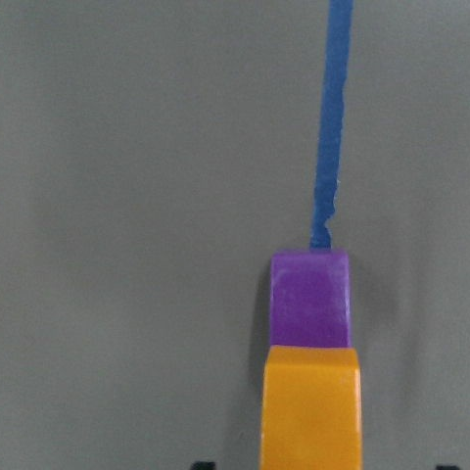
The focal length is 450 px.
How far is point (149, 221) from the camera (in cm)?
20.7
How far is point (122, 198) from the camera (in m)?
0.207
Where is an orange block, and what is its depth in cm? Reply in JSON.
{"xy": [310, 405], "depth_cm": 14.0}
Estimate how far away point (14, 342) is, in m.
0.218
